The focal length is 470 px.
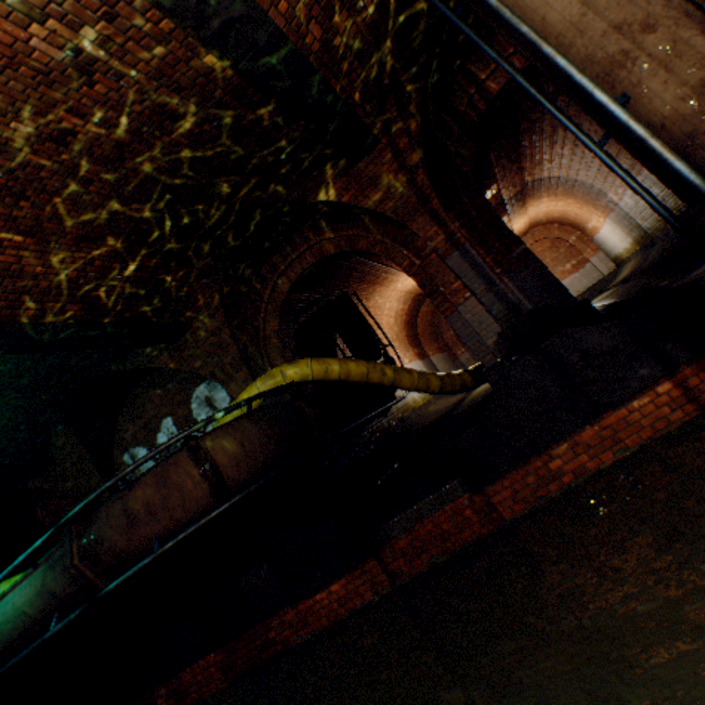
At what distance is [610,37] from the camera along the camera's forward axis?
3812mm

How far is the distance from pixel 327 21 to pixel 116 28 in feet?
8.04

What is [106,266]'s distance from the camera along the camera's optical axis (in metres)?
6.53

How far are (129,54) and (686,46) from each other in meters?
4.63

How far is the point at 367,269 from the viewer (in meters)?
14.1

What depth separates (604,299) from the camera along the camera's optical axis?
17159mm

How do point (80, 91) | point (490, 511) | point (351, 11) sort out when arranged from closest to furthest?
1. point (80, 91)
2. point (351, 11)
3. point (490, 511)

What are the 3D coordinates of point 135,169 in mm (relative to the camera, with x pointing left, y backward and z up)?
(2697, -5457, 2273)

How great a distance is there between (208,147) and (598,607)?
285 inches

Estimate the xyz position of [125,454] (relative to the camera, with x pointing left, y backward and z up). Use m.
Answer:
(5.65, -11.54, -2.47)

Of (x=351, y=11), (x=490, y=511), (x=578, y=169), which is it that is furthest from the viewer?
(x=578, y=169)

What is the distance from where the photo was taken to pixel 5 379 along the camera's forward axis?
7.47m

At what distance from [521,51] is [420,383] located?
5560 millimetres

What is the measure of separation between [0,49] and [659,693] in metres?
9.04

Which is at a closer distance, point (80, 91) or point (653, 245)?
point (80, 91)

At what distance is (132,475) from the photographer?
11.5m

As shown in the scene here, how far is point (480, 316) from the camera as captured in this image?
832 cm

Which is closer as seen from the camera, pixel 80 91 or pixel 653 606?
pixel 80 91

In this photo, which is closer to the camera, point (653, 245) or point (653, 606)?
point (653, 606)

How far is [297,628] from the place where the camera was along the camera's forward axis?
7496 mm

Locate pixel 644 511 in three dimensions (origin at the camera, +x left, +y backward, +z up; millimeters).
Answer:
(-3199, -5814, -1710)

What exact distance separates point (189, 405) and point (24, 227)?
6239 millimetres

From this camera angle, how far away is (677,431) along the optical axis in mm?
5463
